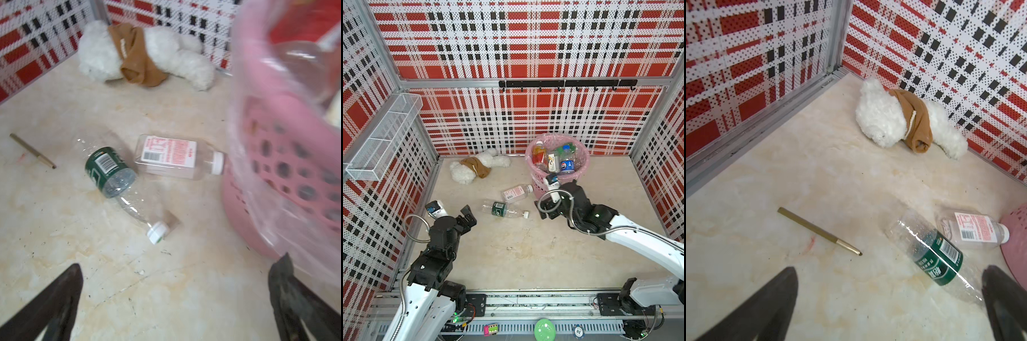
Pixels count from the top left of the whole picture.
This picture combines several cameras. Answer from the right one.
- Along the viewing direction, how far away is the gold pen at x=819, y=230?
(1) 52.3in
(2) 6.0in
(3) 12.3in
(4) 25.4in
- (3)
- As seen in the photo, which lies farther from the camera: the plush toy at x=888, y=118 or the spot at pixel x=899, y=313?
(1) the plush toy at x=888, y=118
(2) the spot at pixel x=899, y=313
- (1)
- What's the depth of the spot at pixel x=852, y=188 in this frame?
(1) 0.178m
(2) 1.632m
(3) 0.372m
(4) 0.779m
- (3)
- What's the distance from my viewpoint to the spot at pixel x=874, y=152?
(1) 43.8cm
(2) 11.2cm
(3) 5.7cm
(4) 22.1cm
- (1)
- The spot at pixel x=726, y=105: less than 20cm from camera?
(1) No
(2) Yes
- (1)
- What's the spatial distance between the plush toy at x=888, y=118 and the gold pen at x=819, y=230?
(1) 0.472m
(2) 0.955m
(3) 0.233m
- (3)
